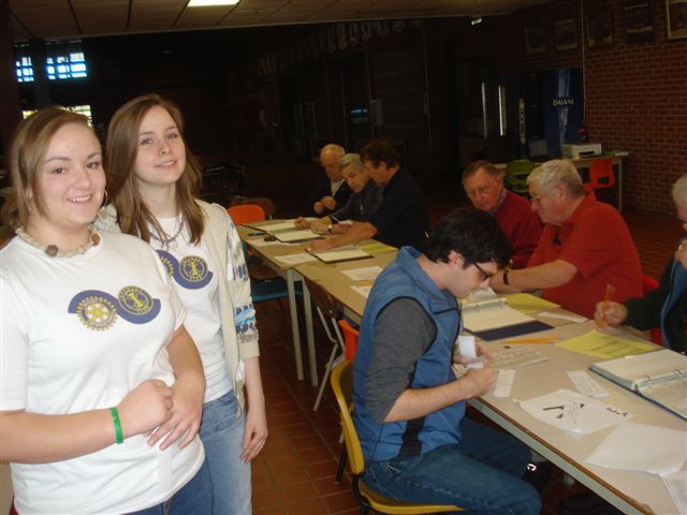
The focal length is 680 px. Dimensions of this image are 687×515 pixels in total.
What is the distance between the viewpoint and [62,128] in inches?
53.4

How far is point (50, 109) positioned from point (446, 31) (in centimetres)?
1278

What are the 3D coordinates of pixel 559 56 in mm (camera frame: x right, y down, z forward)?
(3253, -3027, 10164)

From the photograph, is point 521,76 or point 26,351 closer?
point 26,351

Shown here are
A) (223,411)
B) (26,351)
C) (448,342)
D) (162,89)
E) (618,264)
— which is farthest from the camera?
(162,89)

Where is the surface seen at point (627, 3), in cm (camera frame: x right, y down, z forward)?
(365, -327, 870)

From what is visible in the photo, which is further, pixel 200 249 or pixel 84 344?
pixel 200 249

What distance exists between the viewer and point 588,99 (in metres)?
9.82

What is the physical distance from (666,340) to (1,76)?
6853mm

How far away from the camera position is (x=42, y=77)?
1012 centimetres

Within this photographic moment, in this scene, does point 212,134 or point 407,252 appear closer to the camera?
point 407,252

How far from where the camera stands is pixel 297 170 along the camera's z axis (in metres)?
18.4

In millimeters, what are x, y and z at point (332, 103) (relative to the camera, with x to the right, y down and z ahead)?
(-313, -4277, 18766)

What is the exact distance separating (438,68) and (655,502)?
12914 mm

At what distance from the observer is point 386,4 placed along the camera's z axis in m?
9.91

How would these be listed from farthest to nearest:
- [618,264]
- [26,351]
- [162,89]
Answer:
[162,89] > [618,264] > [26,351]

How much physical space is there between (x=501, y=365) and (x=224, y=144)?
2672 centimetres

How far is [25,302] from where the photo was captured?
4.08 ft

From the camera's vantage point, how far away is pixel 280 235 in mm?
5527

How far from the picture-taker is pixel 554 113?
10.0 m

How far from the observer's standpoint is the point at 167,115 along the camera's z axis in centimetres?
188

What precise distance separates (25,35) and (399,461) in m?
10.2

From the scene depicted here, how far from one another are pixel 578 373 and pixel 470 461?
486 mm
